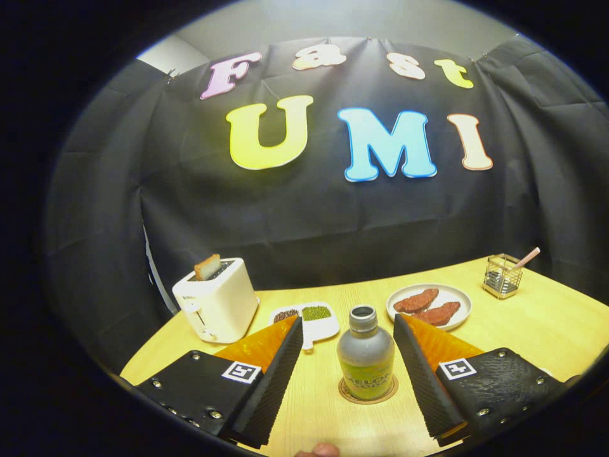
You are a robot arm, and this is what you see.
**Question:** Farther one, the toaster seen at [217, 299] or the small dish seen at [313, 326]?
**Answer:** small dish

**Question:** Farther one, the point at [355, 302] or the point at [302, 354]?
**Answer:** point at [355, 302]

**Question:** Farther one, the open-necked bottle seen at [366, 356] or the point at [404, 209]?
**Answer:** point at [404, 209]

**Question:** What depth would a depth sensor at the camera report for the point at [257, 181]? I need it in millimetres.
**Answer:** 630

**Question:** Tell me the distance from the camera to the point at [431, 258]. I need it in millimetres.
**Answer:** 623

**Question:** How far is the point at [264, 150] from me, looking through this camera? I need it in millimetres.
**Answer:** 616

**Question:** So how far away from us is the point at [207, 193] in this picture? I need it in millimetres.
**Answer:** 645

